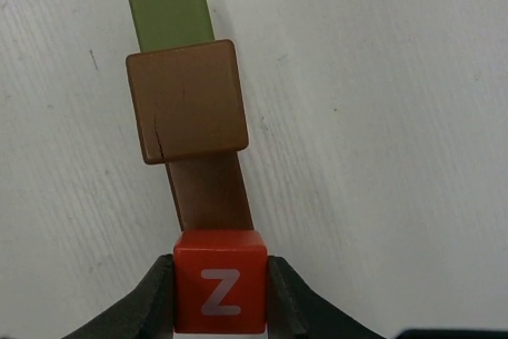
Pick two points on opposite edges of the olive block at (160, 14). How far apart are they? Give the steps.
Physical span ≈ 2.9 cm
Edge pixels: (133, 21), (207, 5)
Span in the image = √((207 − 133)² + (21 − 5)²) = 76 px
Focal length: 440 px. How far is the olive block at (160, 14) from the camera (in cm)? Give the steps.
Distance = focal length × physical span ÷ span in the image = 440 × 2.9 ÷ 76 = 16.8 cm
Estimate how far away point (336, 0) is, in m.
0.195
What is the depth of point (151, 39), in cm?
17.0
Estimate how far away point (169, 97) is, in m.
0.116
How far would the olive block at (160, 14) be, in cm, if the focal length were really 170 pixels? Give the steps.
Distance = focal length × physical span ÷ span in the image = 170 × 2.9 ÷ 76 = 6.5 cm
